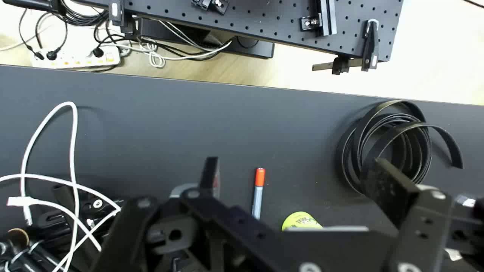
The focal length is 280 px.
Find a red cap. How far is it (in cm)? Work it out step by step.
Pixel: (259, 171)
Edge pixels: (259, 186), (261, 168)
Size in pixels = √((261 − 259)² + (186 − 168)²) = 18 px
Physical size ≈ 4.1 cm
Distance = focal length × physical size / size in pixels = 280 × 4.1 / 18 = 63.8 cm
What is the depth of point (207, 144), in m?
0.571
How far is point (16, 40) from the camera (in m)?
1.086
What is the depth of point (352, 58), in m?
0.632
